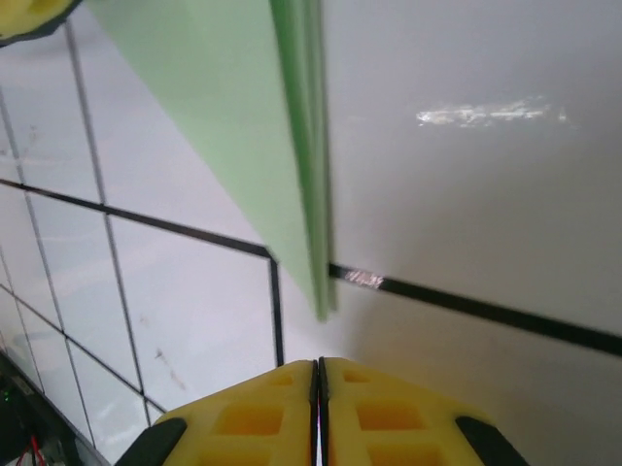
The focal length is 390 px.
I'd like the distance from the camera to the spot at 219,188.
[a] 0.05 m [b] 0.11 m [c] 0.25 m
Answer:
[b] 0.11 m
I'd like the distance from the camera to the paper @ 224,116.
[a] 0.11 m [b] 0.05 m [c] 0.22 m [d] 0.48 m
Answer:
[a] 0.11 m
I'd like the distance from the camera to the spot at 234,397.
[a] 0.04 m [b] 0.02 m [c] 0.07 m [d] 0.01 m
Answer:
[c] 0.07 m
